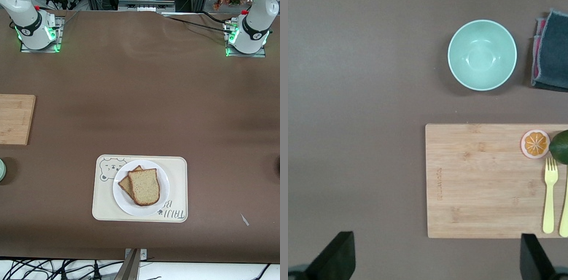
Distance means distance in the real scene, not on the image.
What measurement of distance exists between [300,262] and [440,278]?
310 millimetres

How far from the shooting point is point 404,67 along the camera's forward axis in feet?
1.821

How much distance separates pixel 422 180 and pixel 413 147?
0.072 m

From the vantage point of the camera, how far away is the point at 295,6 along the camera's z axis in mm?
562

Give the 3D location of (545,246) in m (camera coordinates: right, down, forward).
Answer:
(0.251, 0.227, 0.577)

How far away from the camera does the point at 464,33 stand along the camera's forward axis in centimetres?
49.2

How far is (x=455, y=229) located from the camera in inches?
22.96

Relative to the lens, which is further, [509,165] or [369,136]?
[369,136]

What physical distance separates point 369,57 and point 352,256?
0.470 metres

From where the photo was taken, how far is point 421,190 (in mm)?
591

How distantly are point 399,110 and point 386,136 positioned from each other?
0.058 metres

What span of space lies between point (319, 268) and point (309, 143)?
1.718 feet

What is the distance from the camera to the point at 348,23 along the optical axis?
555mm

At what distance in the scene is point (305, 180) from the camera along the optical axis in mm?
619

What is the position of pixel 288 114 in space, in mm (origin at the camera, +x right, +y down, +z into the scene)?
(-280, -52, 599)

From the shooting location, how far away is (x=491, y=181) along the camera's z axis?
1.824 ft

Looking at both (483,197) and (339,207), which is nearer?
(483,197)

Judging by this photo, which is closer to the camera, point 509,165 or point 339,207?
point 509,165

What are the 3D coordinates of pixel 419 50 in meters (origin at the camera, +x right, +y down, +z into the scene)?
(-0.015, -0.172, 0.546)

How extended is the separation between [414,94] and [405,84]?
0.085 ft

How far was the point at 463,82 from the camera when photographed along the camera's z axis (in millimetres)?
506
